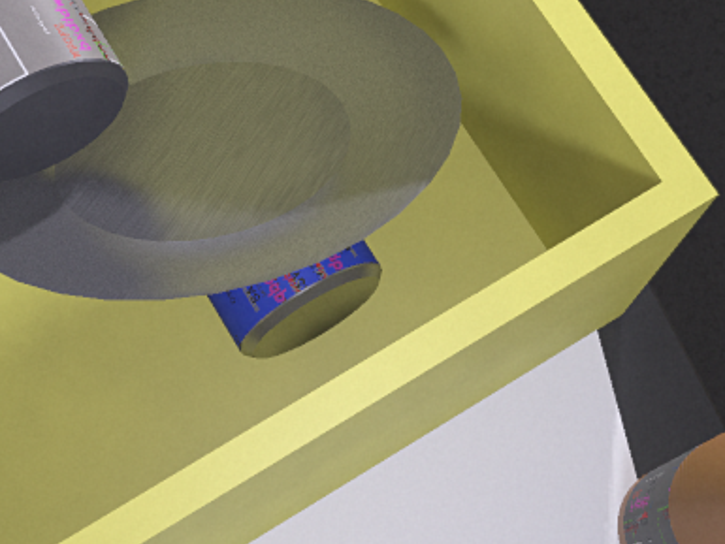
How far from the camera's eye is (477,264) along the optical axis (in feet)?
1.909

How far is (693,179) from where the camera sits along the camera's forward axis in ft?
1.362

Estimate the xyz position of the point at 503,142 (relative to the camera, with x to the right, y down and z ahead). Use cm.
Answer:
(6.6, -6.0, 55.6)

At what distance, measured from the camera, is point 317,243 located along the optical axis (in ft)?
1.387

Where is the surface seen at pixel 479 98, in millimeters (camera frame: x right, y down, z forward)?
(54, -80, 555)

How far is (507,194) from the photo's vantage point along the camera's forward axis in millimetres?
592

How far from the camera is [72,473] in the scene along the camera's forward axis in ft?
1.824

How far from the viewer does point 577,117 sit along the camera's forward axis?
456 mm

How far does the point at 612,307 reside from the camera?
532 mm

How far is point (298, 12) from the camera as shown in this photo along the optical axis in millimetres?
545

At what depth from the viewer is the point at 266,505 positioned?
46.9 centimetres
